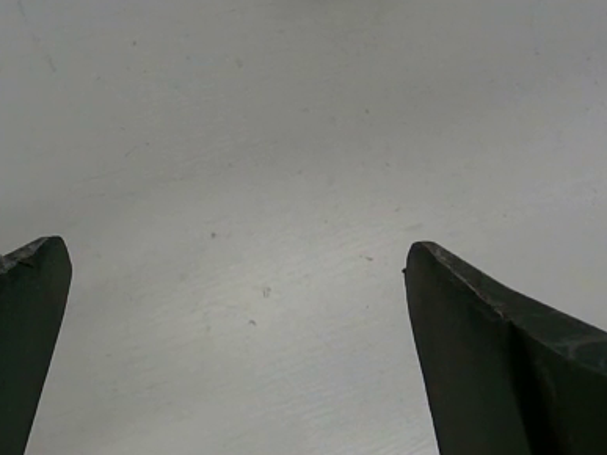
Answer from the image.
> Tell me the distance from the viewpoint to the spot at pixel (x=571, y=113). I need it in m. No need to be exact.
0.44 meters
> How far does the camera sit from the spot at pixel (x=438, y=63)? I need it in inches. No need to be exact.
17 inches
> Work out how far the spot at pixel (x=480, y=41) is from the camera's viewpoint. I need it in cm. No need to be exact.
44 centimeters
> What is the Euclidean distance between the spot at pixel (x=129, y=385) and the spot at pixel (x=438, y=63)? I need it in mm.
291 millimeters
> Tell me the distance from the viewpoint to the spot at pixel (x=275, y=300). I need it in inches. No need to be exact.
14 inches
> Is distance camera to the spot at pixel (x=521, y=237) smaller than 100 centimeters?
Yes
